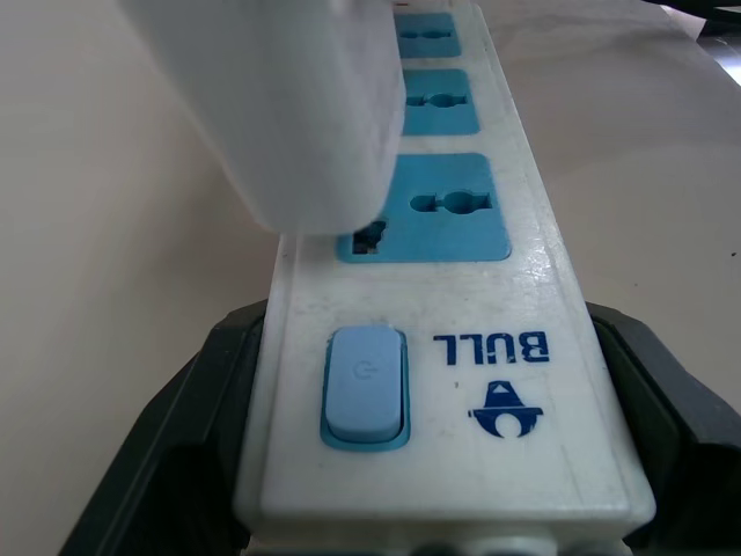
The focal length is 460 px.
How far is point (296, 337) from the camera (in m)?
0.072
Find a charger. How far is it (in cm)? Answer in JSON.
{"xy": [290, 104], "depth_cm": 5.6}
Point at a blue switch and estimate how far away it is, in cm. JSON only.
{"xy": [362, 386], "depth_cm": 6.5}
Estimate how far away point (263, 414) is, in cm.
6.5
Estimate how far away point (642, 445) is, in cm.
6.3
